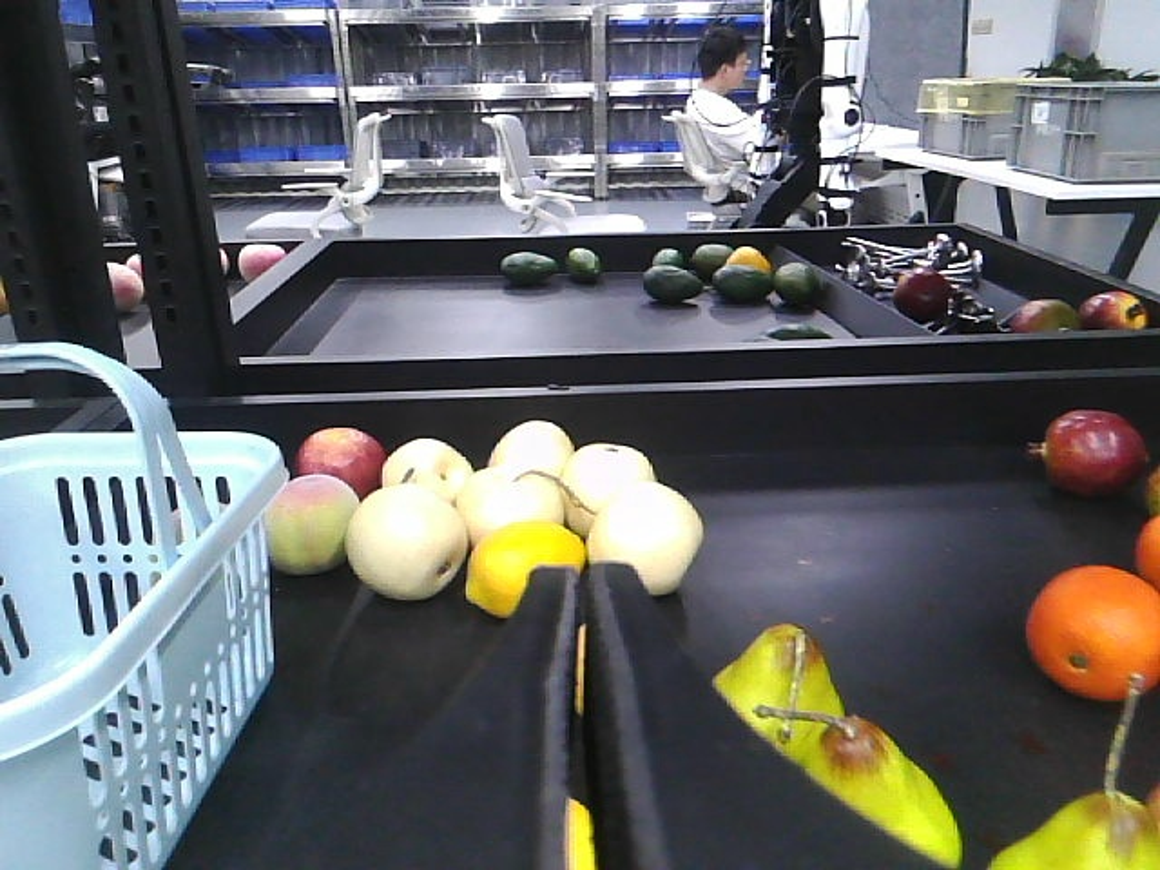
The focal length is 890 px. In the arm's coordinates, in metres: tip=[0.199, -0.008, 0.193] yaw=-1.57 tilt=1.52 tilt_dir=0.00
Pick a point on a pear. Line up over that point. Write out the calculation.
Pear: pixel (783, 671)
Spot straight below the gripper: below the picture
Gap right in the picture ≈ 0.113 m
Gap up in the picture ≈ 0.258 m
Picture right, in the arm's axes = (cos(yaw), sin(yaw)) = (cos(-1.57), sin(-1.57)) = (0.001, -1.000)
Picture up, in the arm's axes = (-sin(yaw), cos(yaw)) = (1.000, 0.001)
Move = gap right · picture right + gap up · picture up = 0.113 · (0.001, -1.000) + 0.258 · (1.000, 0.001) = (0.258, -0.113) m
Goal = tip + move = (0.199, -0.008) + (0.258, -0.113) = (0.457, -0.121) m
Distance to move = √(0.258² + (-0.113)²) = 0.282 m
Lined up before the move (within 0.02 m)? 0.282 ≥ 0.02, so no
